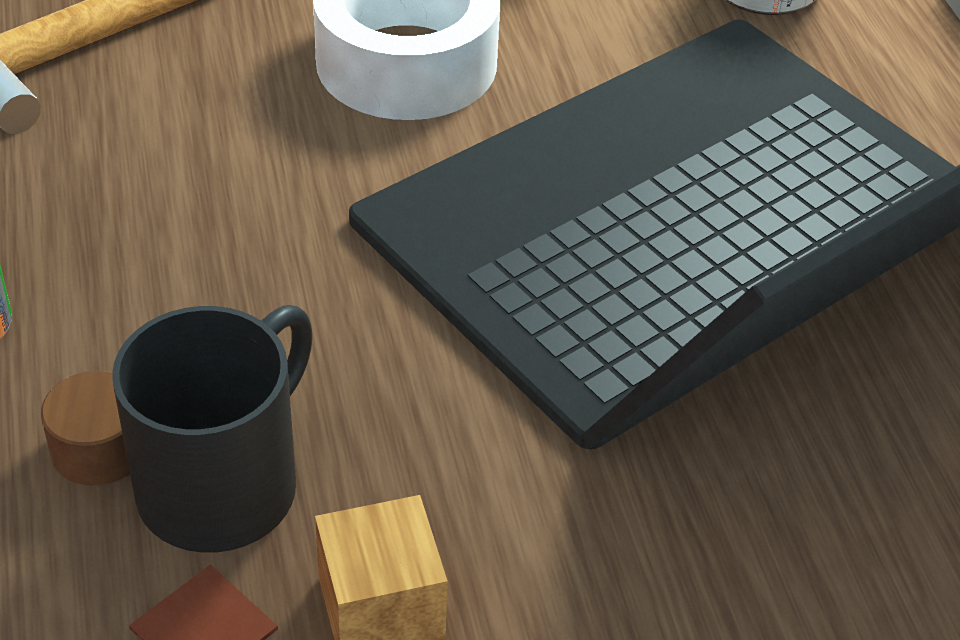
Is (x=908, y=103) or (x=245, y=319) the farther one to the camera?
(x=908, y=103)

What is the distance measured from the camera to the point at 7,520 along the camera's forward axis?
768 millimetres

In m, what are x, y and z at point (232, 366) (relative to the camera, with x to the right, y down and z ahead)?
(-0.117, 0.022, 0.775)

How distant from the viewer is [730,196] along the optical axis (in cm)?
92.5

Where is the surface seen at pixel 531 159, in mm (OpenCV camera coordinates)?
(29, -92, 941)

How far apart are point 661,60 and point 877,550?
0.364 m

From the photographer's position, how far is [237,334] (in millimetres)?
757

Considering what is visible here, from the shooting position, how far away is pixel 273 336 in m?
0.739

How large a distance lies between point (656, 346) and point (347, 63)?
0.867 ft

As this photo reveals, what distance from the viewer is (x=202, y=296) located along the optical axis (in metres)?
0.873

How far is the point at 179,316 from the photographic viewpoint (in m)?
0.747

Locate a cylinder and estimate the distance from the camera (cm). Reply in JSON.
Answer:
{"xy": [85, 429], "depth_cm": 76.6}

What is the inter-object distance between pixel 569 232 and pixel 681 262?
6.3 cm

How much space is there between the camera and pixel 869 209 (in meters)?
0.920

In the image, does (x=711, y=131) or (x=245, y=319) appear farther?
(x=711, y=131)

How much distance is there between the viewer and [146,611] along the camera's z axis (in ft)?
2.416

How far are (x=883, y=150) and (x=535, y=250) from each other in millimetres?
224

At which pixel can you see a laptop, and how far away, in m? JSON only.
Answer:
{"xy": [661, 226], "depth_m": 0.904}

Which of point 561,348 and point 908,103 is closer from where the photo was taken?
point 561,348
